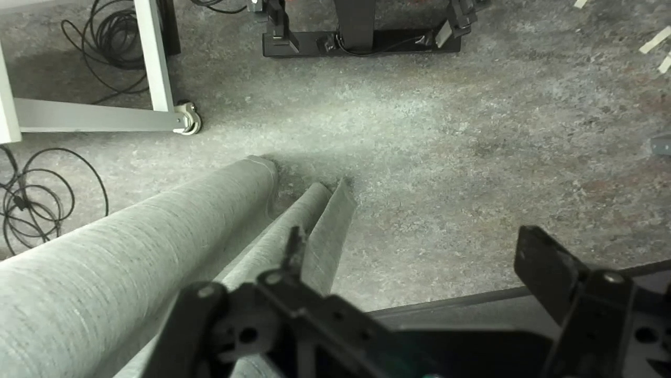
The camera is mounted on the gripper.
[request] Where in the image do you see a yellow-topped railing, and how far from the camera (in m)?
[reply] The camera can't see the yellow-topped railing from here.
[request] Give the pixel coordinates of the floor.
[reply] <471, 172>
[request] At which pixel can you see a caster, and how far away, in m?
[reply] <190, 117>, 1.21 m
